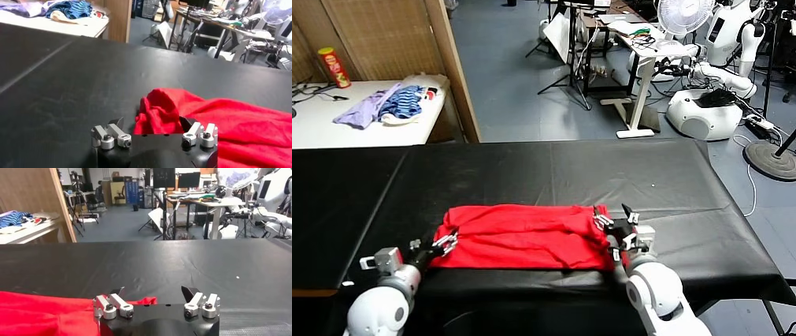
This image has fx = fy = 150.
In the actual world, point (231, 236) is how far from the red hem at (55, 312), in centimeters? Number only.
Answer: 284
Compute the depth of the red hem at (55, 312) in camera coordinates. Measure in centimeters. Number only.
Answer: 27
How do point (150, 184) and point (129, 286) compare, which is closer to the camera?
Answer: point (129, 286)
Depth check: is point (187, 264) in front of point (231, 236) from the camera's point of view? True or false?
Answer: true
